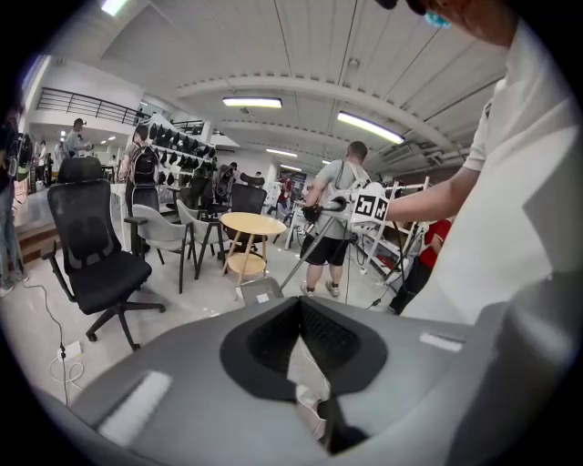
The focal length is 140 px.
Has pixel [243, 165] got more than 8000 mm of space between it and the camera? No.
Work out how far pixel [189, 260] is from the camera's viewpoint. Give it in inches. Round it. 56 in.
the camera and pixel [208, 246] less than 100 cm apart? No.
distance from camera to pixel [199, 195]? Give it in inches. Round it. 79 in.
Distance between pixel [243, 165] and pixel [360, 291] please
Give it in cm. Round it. 570 cm.
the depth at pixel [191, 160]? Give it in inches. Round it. 97 in.
